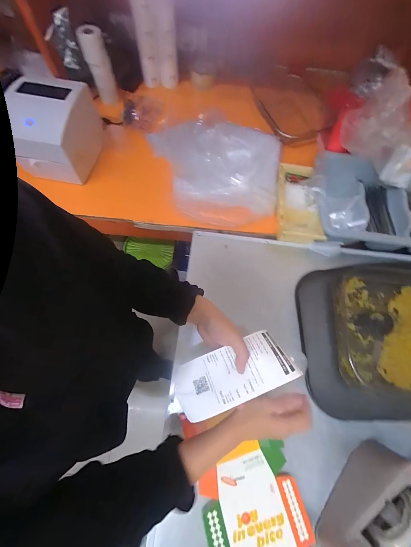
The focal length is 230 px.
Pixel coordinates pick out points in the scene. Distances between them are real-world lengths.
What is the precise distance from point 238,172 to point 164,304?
1.641ft

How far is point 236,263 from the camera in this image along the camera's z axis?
0.604 metres

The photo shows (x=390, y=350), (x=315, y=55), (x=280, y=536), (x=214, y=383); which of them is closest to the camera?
(x=214, y=383)

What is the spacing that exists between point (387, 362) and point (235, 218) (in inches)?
19.09

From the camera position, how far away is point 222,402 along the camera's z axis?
31.2cm

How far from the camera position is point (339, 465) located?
42.7 cm

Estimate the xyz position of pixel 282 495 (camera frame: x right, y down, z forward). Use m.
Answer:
(0.137, 0.395, 0.407)

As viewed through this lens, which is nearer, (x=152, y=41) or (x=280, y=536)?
(x=280, y=536)

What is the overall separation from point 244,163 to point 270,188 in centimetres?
13.7

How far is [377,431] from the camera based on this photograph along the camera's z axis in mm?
454

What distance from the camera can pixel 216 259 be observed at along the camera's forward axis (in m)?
0.608

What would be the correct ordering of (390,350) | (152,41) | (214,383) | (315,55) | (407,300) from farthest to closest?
(315,55), (152,41), (407,300), (390,350), (214,383)

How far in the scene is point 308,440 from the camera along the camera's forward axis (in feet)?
1.459

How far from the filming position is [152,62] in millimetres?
760

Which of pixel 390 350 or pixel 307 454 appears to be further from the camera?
pixel 390 350

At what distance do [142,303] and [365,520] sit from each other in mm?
496

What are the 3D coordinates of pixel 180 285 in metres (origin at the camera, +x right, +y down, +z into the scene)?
(-0.042, 0.020, 0.384)

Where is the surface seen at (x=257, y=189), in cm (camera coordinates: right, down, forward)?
(14.9, -24.2, 65.3)

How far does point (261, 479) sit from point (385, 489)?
7.70 inches

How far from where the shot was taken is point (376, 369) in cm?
49.2

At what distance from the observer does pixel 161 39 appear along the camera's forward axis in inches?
27.87

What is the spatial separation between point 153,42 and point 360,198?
0.790 metres

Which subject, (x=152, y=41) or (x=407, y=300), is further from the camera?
(x=152, y=41)
